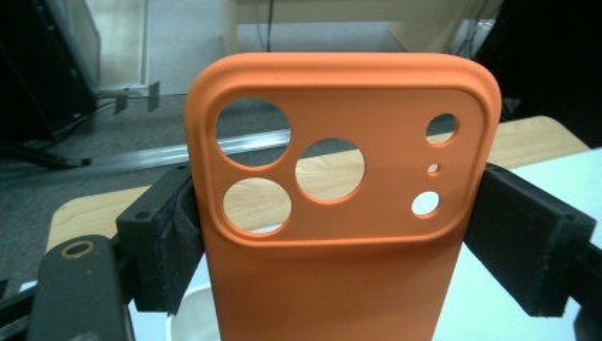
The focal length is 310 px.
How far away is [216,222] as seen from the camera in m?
0.079

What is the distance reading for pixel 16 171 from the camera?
1079 millimetres

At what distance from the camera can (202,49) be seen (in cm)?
170.4

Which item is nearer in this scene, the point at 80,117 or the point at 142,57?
the point at 80,117

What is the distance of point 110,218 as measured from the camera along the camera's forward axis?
1.131ft

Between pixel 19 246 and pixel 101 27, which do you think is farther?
pixel 101 27

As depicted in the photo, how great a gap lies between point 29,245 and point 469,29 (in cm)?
216.3

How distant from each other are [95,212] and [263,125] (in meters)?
1.088

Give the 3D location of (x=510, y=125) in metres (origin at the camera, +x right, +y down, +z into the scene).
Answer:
(0.373, -0.080, 0.544)

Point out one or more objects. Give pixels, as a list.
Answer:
- orange phone case (341, 213)

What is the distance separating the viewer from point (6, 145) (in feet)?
3.196

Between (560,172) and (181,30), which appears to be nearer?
(560,172)

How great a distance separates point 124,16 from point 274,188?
2.010m

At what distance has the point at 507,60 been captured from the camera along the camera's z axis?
130.8 centimetres

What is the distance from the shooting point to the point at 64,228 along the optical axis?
1.089 ft

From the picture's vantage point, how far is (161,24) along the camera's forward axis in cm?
181.3

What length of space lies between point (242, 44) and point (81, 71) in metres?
0.751

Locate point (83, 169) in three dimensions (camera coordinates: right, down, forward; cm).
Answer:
(-79.2, -0.3, 111.2)
